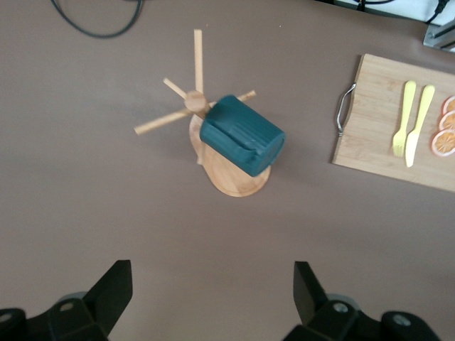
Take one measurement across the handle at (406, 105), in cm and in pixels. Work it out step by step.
True size ≈ 10.2 cm
Edges: (403, 129), (411, 80)
Apparent size = √((411 − 403)² + (129 − 80)²) = 50 px
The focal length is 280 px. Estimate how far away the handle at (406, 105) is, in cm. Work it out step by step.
Depth = focal length × true size / apparent size = 280 × 10.2 / 50 = 57.1 cm
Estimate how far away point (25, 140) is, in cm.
61.1
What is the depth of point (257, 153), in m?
0.347
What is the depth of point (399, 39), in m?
0.582
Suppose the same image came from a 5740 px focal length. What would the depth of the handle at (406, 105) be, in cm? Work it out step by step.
Depth = focal length × true size / apparent size = 5740 × 10.2 / 50 = 1171.0 cm
